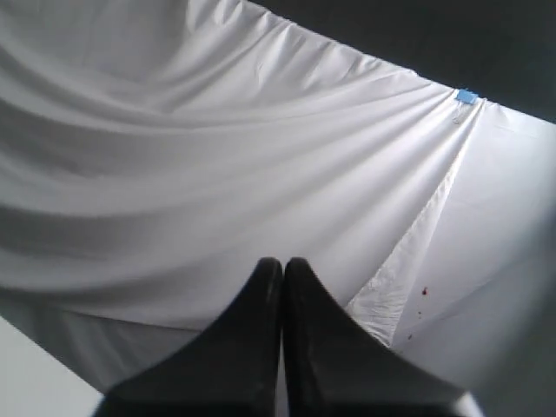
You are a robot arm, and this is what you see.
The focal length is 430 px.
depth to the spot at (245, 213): 4 feet
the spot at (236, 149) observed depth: 4 feet
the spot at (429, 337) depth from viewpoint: 4 feet
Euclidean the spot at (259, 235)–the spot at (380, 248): 1 foot
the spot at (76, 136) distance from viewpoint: 5 feet
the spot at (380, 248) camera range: 4 feet
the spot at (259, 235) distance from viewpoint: 4 feet
